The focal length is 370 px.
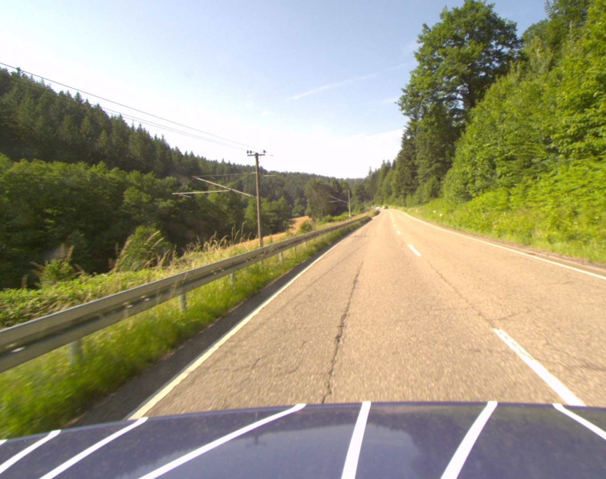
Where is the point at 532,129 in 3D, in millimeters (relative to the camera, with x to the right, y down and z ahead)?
(11442, -5410, 16501)

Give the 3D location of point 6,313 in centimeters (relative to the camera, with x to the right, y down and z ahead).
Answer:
(-1116, 281, 1700)

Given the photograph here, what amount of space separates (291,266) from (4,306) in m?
13.7

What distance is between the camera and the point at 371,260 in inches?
509

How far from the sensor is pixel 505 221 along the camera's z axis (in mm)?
17809

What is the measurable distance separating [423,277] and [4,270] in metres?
82.2

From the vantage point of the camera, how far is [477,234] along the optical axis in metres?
19.3

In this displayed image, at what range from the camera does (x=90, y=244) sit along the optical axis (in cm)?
8880

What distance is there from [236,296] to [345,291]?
7.29 ft

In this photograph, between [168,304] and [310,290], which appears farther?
[310,290]

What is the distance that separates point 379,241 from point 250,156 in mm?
9405

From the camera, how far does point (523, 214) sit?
15.5 meters

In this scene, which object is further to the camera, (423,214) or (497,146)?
(423,214)

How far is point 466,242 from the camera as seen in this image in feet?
58.5

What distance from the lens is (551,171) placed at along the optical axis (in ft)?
51.0

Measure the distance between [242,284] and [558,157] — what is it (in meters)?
15.2

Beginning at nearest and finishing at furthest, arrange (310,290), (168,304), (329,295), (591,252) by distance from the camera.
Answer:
(168,304) → (329,295) → (310,290) → (591,252)

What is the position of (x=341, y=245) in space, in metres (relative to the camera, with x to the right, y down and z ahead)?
(2.11, 0.29, 18.61)

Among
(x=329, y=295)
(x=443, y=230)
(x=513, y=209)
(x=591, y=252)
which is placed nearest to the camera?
(x=329, y=295)

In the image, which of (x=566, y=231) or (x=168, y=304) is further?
(x=566, y=231)

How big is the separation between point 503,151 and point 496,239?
731cm

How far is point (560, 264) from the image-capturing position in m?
9.54

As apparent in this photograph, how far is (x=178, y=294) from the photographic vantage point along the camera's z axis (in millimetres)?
5891
